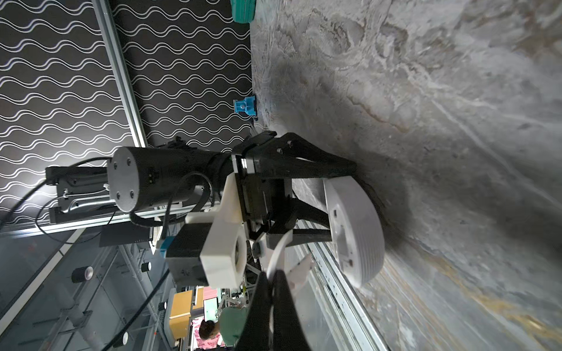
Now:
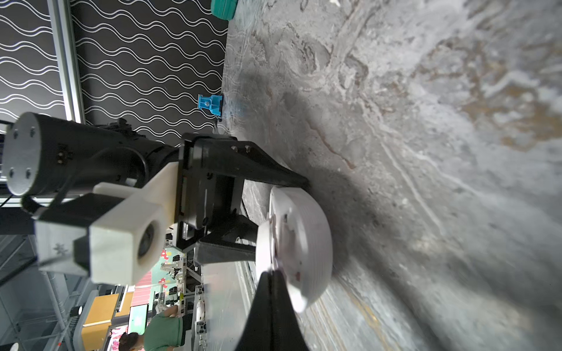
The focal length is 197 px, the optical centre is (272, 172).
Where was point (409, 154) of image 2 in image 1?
[464, 104]
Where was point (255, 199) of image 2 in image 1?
[305, 184]
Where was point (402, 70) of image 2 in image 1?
[445, 24]
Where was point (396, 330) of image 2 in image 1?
[474, 273]
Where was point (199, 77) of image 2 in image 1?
[231, 84]
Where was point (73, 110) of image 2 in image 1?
[138, 138]
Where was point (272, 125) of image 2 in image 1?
[312, 111]
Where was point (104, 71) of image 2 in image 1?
[155, 100]
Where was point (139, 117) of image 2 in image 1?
[188, 132]
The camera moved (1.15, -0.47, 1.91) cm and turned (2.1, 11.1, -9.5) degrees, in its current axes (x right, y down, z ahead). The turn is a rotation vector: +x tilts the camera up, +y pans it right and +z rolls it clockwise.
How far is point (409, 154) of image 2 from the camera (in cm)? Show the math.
Same point in image 1: (464, 104)
Lens distortion: small
Without the rotation = (464, 104) rotated by (-2.1, -11.1, 9.5) degrees = (406, 146)
Disparity in y = 146 - 154 = -8 px, too small to triangulate
Depth by eye: about 8.9 cm
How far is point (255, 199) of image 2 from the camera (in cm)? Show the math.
Same point in image 1: (305, 184)
Lens distortion: small
Without the rotation = (305, 184) rotated by (-2.1, -11.1, 9.5) degrees = (264, 193)
Disparity in x = 264 - 255 = 9 px, too small to triangulate
Depth by eye: about 27.4 cm
